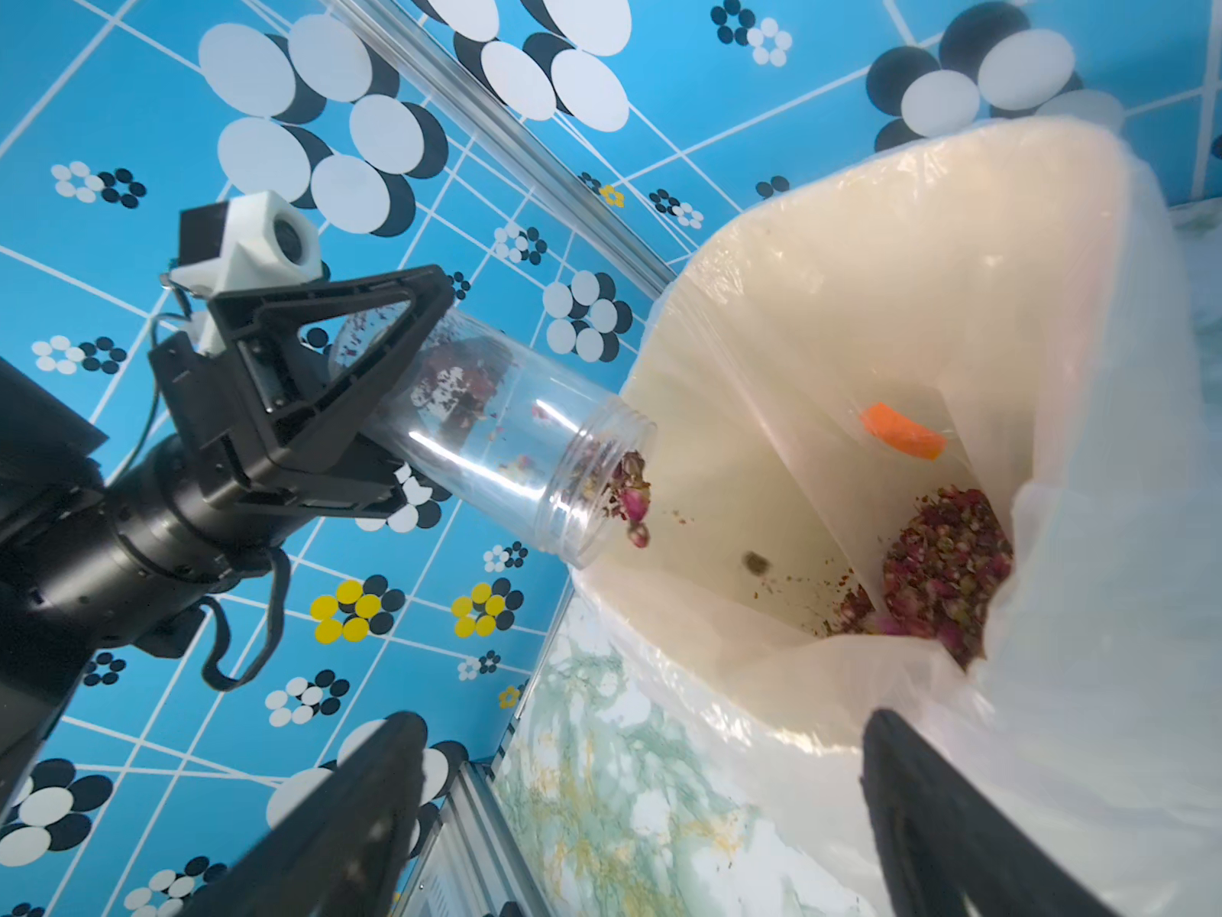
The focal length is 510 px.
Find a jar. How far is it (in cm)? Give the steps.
Location: (502, 444)
Opposite edges: (412, 362), (609, 496)
Apparent size = sqrt((609 - 412)^2 + (496 - 362)^2) = 238 px
Actual size: about 9.1 cm
Depth = focal length * actual size / apparent size = 510 * 9.1 / 238 = 19.5 cm
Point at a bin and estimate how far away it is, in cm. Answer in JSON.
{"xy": [819, 263], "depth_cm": 26.6}
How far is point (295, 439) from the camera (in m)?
0.17
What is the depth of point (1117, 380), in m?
0.12
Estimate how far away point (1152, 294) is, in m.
0.13
